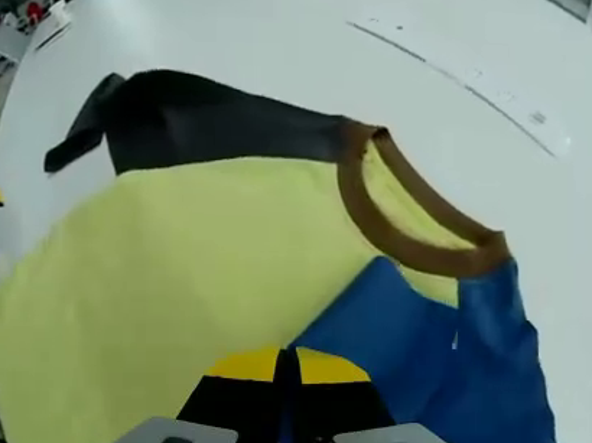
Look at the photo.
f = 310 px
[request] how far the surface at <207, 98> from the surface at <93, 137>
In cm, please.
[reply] 13.9 cm
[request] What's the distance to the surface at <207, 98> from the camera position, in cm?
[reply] 26.3 cm
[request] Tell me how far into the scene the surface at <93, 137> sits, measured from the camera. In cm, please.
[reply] 27.0 cm
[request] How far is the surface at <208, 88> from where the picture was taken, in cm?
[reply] 26.4 cm
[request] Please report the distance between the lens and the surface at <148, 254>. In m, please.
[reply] 0.200 m
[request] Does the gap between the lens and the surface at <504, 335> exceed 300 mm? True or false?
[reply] False
